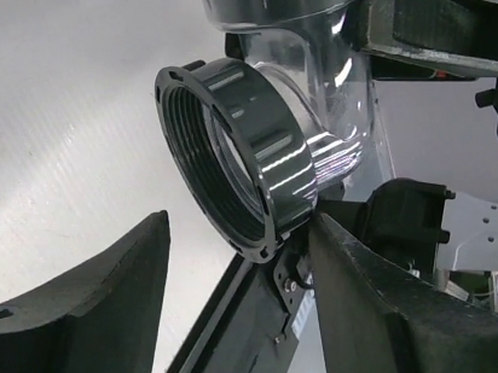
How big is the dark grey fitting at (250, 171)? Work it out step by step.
Actual span ≈ 5.9 cm
Opposite edges: (196, 62), (284, 238)
Span in the image = √((284 − 196)² + (238 − 62)²) = 197 px
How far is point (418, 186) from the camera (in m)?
0.466
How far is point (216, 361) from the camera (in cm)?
40.1
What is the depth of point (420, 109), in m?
0.740
